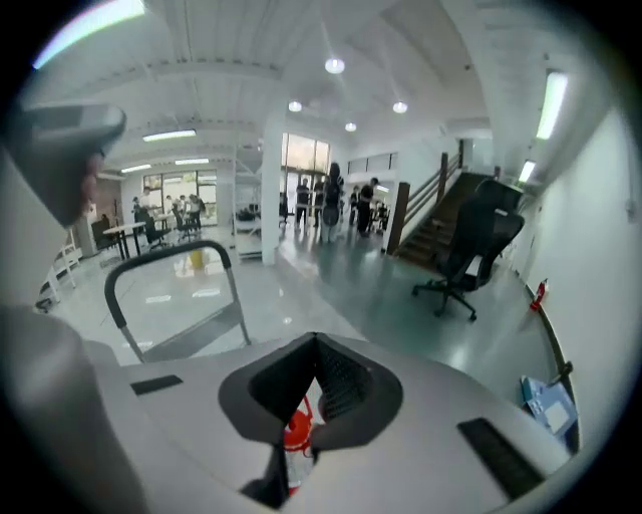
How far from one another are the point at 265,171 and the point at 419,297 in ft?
8.137

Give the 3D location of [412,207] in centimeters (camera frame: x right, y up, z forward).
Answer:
(172.5, 97.9, 251.0)

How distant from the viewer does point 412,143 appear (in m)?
2.110

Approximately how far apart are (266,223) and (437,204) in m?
3.857

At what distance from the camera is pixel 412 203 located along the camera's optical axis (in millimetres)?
2547

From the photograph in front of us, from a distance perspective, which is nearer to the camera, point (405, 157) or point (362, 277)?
point (362, 277)

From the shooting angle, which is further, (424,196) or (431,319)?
(424,196)

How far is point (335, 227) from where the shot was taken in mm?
2999

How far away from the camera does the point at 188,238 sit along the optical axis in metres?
3.390

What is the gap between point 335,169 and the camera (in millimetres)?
2561

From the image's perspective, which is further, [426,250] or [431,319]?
[426,250]

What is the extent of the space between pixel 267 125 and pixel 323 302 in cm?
243.0

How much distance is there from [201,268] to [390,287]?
8.906 feet

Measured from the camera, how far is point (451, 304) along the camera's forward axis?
1195 millimetres

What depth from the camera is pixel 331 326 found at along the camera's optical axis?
113.8cm

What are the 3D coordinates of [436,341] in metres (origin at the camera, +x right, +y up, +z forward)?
(0.775, -0.549, 0.794)

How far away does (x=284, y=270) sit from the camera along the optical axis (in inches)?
80.24
